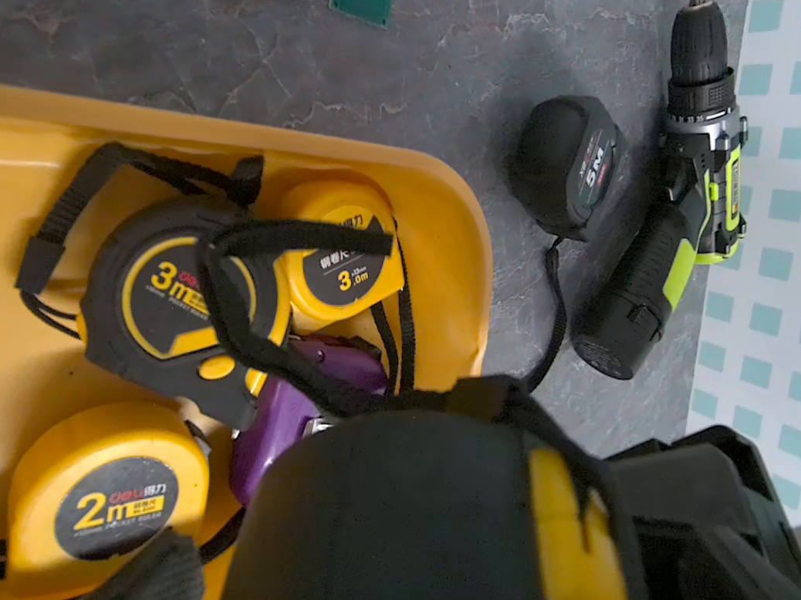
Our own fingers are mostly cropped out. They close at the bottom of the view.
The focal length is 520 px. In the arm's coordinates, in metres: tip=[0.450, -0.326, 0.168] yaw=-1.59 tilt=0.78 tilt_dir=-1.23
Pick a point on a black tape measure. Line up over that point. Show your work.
Black tape measure: pixel (146, 332)
Going straight down, the gripper lands at: (197, 369)
Gap right in the image ≈ -0.015 m
Gap up in the image ≈ 0.016 m
Image right, in the arm's axes = (cos(yaw), sin(yaw)) = (cos(-1.59), sin(-1.59)) = (-0.019, -1.000)
Image up, in the arm's axes = (-sin(yaw), cos(yaw)) = (1.000, -0.019)
Move = gap right · image right + gap up · image up = -0.015 · (-0.019, -1.000) + 0.016 · (1.000, -0.019) = (0.016, 0.015) m
New position = tip + move = (0.450, -0.326) + (0.016, 0.015) = (0.466, -0.311) m
Distance to move = √(0.016² + 0.015²) = 0.022 m
Lined up to begin with (within 0.02 m)? 0.022 ≥ 0.02, so no
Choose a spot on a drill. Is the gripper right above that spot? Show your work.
Drill: pixel (691, 230)
Going straight down, the gripper lands at: (197, 369)
Gap right in the image ≈ 0.345 m
Gap up in the image ≈ 0.016 m
Image right, in the arm's axes = (cos(yaw), sin(yaw)) = (cos(-1.59), sin(-1.59)) = (-0.019, -1.000)
Image up, in the arm's axes = (-sin(yaw), cos(yaw)) = (1.000, -0.019)
Move = gap right · image right + gap up · image up = 0.345 · (-0.019, -1.000) + 0.016 · (1.000, -0.019) = (0.009, -0.345) m
New position = tip + move = (0.450, -0.326) + (0.009, -0.345) = (0.459, -0.671) m
Distance to move = √(0.009² + (-0.345)²) = 0.345 m
Lined up (within 0.02 m)? 0.345 ≥ 0.02, so no
